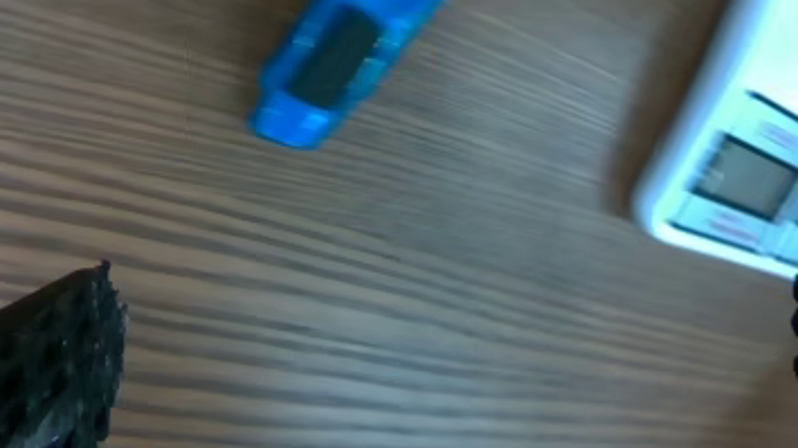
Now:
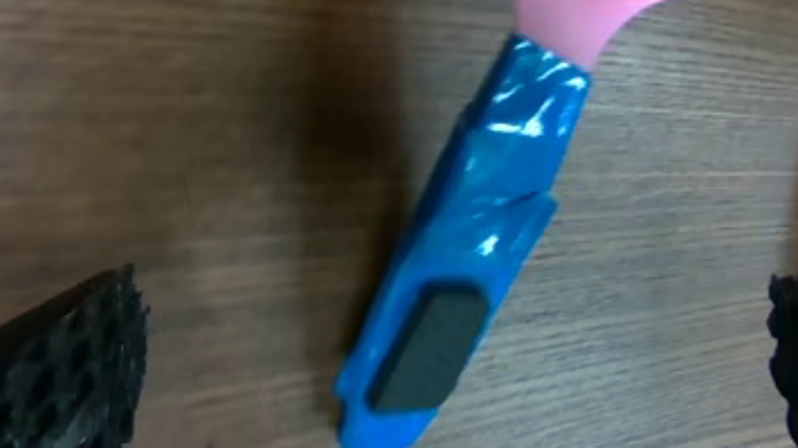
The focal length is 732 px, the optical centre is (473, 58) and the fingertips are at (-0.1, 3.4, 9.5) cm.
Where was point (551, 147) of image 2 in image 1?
out of view
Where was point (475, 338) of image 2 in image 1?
[364, 74]
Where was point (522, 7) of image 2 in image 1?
out of view
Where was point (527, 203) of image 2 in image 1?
out of view
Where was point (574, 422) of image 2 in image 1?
[424, 212]
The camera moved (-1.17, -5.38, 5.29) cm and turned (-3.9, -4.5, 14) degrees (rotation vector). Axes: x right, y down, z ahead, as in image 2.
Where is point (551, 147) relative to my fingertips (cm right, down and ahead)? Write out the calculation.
Match in image 1: out of view, so can't triangulate
Estimated depth ≈ 11.2 cm
Right of the camera = (x - centre x) · depth / focal length = (551 - 473) · 11.2 / 732 = 1.2 cm
Down from the camera = (y - centre y) · depth / focal length = (147 - 58) · 11.2 / 732 = 1.4 cm
From the fingertips = (right, down, depth) - fingertips = (1.2, 1.4, 11.2) - (-0.1, 3.4, 9.5) = (1.3, -2.0, 1.7) cm
Between the fingers? no
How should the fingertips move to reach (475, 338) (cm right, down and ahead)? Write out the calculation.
Match in image 1: (364, 74)
Lens distortion: small
Without the rotation = (364, 74) rotated by (3.9, 4.5, -14) degrees = (423, 43)
Parallax in y = 43 - 338 = -295 px
Pixels from centre = 43 - 58 = -15 px
Depth = (focal length · move down - pixels from centre · move ahead) / parallax = (732 · (-5.38) - (-15) · 5.29) / (-295) = (-3938.16 - (-79.35)) / (-295) = -3858.81 / (-295) = 13.1 cm
Right of the camera = (x - centre x) · depth / focal length = (475 - 473) · 13.1 / 732 = 0.0 cm
Down from the camera = (y - centre y) · depth / focal length = (338 - 58) · 13.1 / 732 = 5.0 cm
From the fingertips = (right, down, depth) - fingertips = (0.0, 5.0, 13.1) - (-0.1, 3.4, 9.5) = (0.1, 1.6, 3.6) cm
Between the fingers? no
